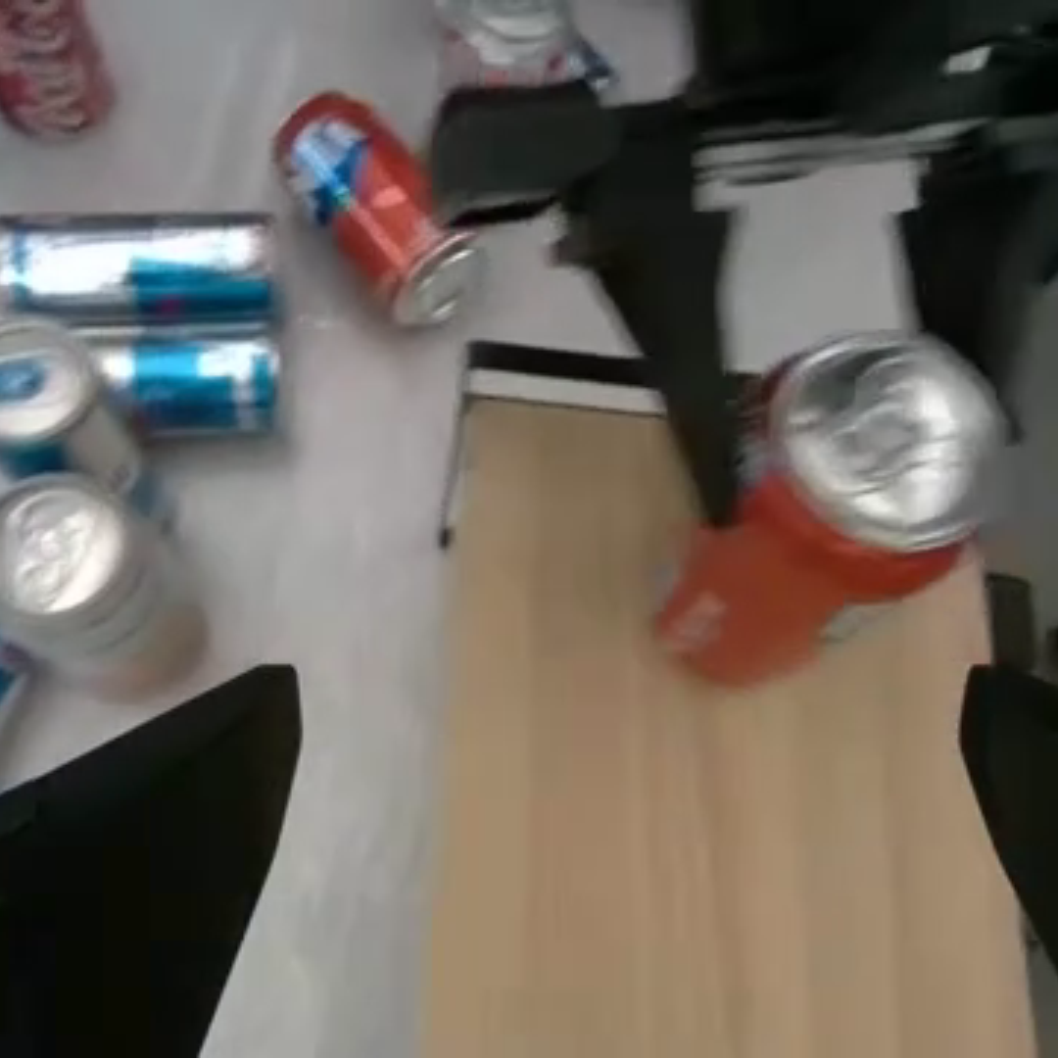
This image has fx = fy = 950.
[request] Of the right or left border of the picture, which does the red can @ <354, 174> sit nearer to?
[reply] Left.
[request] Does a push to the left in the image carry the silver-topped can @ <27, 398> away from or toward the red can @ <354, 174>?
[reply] Away from.
